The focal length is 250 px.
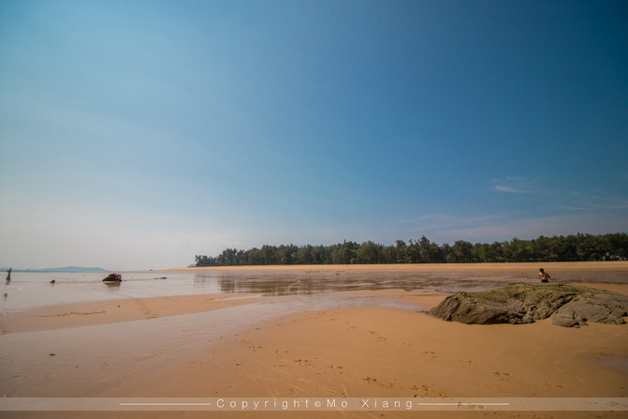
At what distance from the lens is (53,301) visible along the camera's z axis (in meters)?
18.3

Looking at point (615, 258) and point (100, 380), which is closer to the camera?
point (100, 380)

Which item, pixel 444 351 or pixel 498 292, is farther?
pixel 498 292

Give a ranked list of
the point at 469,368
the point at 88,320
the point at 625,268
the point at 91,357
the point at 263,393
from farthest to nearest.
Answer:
the point at 625,268 > the point at 88,320 > the point at 91,357 > the point at 469,368 > the point at 263,393

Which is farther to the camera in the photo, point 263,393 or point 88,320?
point 88,320

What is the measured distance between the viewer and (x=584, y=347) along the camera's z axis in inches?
288

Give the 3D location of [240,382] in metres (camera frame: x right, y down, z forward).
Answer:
(-1.60, 3.74, 5.39)

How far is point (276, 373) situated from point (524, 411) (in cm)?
472

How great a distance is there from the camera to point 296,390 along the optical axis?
16.5 ft

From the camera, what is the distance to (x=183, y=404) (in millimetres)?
4680

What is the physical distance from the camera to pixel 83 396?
5016mm

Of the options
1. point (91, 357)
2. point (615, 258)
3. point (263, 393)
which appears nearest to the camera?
point (263, 393)

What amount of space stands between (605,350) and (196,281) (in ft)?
157

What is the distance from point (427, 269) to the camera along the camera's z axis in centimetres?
6053

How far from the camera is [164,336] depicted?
927cm

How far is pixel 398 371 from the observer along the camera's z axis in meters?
5.84

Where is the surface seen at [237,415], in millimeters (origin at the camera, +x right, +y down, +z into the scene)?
(-1325, 3555, 4301)

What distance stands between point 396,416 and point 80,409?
18.5 ft

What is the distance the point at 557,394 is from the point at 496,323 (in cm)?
626

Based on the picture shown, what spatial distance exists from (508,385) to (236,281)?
4071 cm

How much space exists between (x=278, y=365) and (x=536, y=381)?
571cm

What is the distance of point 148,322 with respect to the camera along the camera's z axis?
1148 centimetres

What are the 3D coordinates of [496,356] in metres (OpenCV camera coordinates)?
(4.96, 3.99, 6.77)
